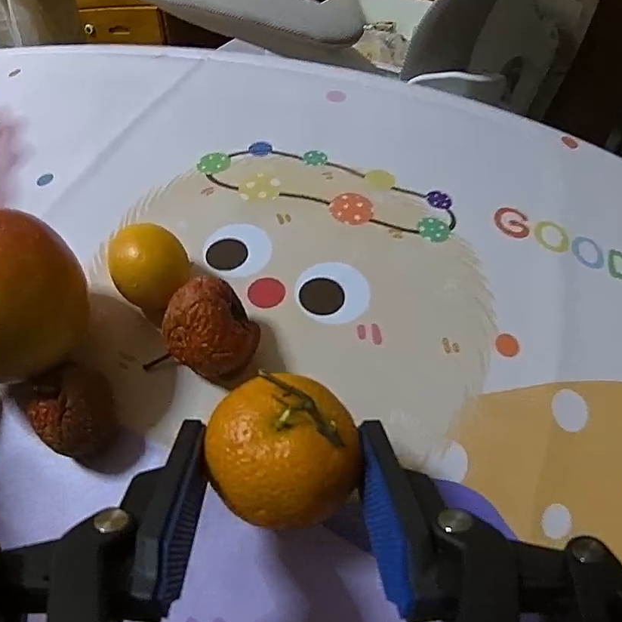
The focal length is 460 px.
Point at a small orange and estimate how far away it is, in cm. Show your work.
Position in the image: (150, 261)
Edges: (121, 295), (172, 234)
Size in pixels = √((172 - 121)² + (295 - 234)²) = 80 px
Actual size ≈ 2.9 cm
Depth = focal length × actual size / size in pixels = 460 × 2.9 / 80 = 16.7 cm
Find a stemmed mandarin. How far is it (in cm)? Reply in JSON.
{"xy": [279, 449], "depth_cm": 9.9}
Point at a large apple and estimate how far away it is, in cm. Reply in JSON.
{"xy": [1, 294], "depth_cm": 11.6}
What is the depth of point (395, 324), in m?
0.172
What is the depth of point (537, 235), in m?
0.197
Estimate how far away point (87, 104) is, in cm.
27.2
